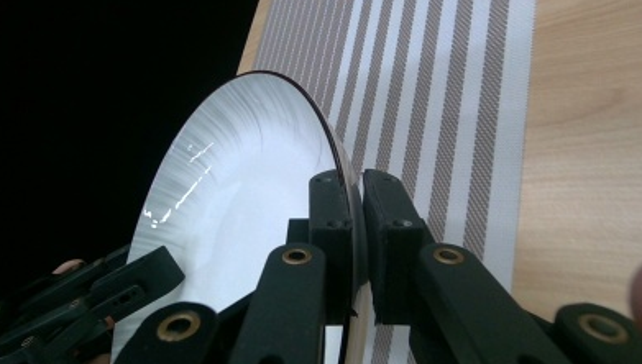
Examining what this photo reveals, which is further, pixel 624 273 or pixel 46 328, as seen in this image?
pixel 46 328

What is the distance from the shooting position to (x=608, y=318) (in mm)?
56

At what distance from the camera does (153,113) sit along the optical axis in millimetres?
598

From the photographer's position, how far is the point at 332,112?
296 mm

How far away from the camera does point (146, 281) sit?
0.186 metres

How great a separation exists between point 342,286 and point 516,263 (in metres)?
0.132

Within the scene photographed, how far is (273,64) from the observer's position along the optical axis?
387mm

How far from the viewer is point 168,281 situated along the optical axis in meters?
0.191

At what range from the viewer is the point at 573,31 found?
18.3 centimetres

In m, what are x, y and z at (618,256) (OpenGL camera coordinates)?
(0.122, -0.031, -0.146)

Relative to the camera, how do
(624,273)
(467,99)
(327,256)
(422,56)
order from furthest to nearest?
(422,56) > (467,99) > (624,273) > (327,256)

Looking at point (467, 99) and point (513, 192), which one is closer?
point (513, 192)

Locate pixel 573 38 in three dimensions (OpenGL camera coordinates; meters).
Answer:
(0.131, 0.074, -0.182)

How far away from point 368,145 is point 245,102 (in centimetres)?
10.4

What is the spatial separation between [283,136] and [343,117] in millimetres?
119

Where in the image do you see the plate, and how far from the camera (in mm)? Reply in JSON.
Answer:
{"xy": [222, 195], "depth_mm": 209}

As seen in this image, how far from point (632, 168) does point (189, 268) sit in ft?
0.737

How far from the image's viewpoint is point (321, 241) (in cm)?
7.5
